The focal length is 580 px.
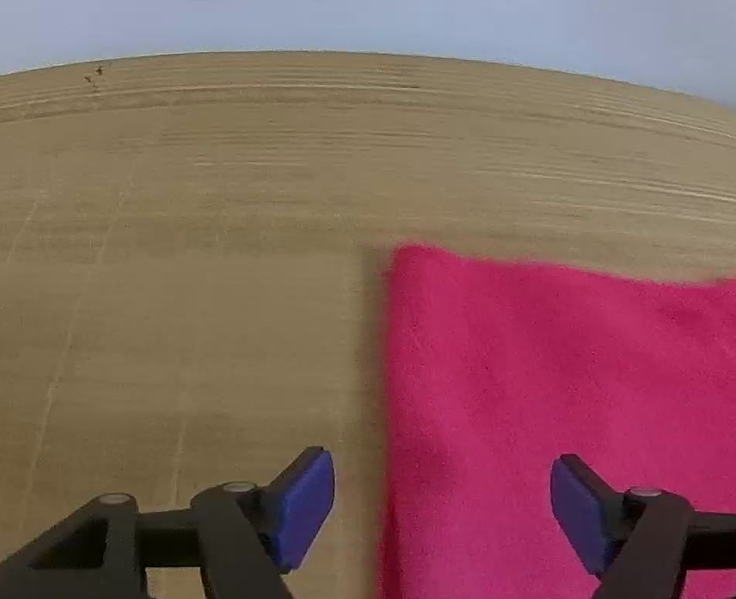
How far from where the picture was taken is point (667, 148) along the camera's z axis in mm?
350

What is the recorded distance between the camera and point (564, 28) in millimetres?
387

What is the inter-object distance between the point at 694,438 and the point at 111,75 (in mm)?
444

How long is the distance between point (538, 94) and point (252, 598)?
389 millimetres

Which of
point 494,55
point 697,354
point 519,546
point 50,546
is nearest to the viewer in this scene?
point 50,546

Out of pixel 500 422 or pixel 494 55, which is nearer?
pixel 500 422

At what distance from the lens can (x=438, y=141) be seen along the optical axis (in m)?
0.338

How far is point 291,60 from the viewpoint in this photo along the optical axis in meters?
0.396

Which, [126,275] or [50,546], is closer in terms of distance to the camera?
[50,546]

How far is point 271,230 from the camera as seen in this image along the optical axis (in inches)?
11.35

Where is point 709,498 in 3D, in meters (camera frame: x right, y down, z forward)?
(0.134, 0.079, 0.190)

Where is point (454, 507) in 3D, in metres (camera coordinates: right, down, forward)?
(0.030, 0.074, 0.194)

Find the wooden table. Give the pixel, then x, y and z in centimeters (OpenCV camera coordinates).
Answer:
(60, 280), at (-15.8, -1.0, 26.6)

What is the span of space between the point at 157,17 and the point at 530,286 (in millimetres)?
338

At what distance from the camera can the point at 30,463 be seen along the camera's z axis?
20.6 cm

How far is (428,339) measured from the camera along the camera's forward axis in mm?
239

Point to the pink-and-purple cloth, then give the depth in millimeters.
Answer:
(713,411), 215 millimeters

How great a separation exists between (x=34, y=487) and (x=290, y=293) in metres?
0.144

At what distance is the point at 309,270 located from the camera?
0.894ft
